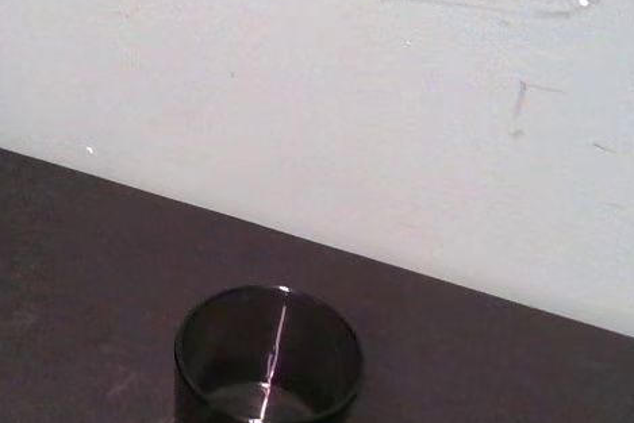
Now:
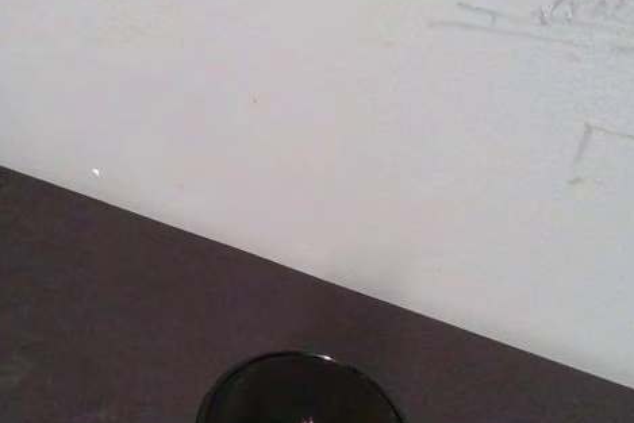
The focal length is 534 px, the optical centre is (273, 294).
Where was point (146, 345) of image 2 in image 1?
[143, 293]
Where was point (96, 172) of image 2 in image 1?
[90, 150]
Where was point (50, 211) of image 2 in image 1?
[49, 186]
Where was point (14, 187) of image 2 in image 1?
[14, 166]
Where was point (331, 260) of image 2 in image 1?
[308, 219]
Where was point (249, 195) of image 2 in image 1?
[231, 162]
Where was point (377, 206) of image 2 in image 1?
[346, 166]
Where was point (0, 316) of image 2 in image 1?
[10, 273]
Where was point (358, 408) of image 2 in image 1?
[327, 320]
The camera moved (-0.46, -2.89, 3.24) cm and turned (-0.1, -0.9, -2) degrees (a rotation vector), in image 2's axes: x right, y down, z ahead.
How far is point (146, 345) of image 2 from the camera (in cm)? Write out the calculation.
Same point in image 1: (143, 293)
Lens distortion: small
Without the rotation = (143, 293) rotated by (0.1, 0.9, 2) degrees = (152, 288)
Disparity in y = 288 − 345 = -57 px
Pixels from centre = 288 − 294 = -6 px
Depth = (focal length × move down − pixels from centre × move ahead) / disparity = (534 × (-2.89) − (-6) × 3.24) / (-57) = (-1543.26 − (-19.44)) / (-57) = -1523.82 / (-57) = 26.7 cm
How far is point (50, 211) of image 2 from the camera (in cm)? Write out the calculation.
Same point in image 1: (49, 186)
Lens distortion: small
Without the rotation = (49, 186) rotated by (0.1, 0.9, 2) degrees = (63, 178)
Disparity in y = 178 − 211 = -33 px
Pixels from centre = 178 − 294 = -116 px
Depth = (focal length × move down − pixels from centre × move ahead) / disparity = (534 × (-2.89) − (-116) × 3.24) / (-33) = (-1543.26 − (-375.84)) / (-33) = -1167.42 / (-33) = 35.4 cm
